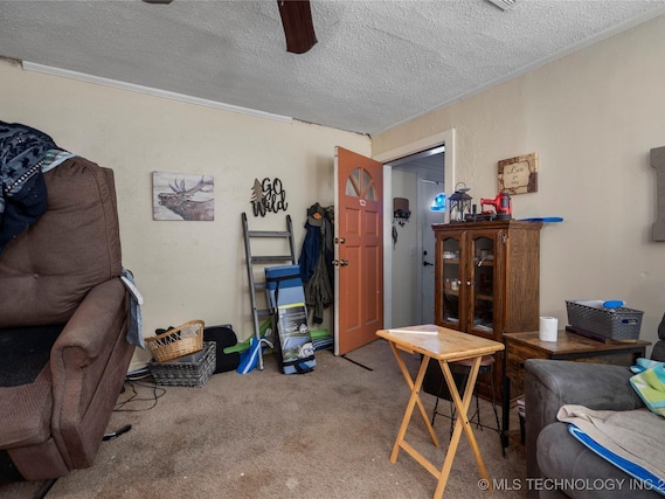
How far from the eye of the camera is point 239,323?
2886 mm

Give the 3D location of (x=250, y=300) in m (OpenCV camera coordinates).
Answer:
(-0.77, 0.48, 2.88)

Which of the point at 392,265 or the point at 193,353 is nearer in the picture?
the point at 193,353

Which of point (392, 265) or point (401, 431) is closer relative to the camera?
point (401, 431)

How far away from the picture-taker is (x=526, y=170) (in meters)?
2.24

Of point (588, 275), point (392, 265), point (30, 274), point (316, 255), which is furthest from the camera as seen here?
point (392, 265)

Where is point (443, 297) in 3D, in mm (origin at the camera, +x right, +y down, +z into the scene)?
(841, 366, 2433)

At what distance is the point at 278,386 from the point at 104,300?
1.37 metres

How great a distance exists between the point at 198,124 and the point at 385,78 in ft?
5.22

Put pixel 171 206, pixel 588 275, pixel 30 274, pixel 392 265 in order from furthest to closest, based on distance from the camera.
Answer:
pixel 392 265
pixel 171 206
pixel 588 275
pixel 30 274

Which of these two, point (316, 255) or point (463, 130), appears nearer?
point (463, 130)

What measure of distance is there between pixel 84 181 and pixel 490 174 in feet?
8.68

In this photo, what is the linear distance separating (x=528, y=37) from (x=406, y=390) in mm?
2365

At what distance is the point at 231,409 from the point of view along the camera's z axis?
6.41 feet

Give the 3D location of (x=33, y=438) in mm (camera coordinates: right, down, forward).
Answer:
(-990, 626, 988)

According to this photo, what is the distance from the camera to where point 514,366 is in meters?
1.64

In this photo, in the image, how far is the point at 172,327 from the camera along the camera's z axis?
101 inches

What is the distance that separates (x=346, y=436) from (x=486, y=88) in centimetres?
262

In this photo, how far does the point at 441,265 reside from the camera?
2446mm

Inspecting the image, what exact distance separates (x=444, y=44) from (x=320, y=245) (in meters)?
1.89

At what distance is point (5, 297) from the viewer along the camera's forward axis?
1384mm

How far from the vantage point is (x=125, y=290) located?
161 centimetres

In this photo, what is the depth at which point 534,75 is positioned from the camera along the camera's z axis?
221 centimetres
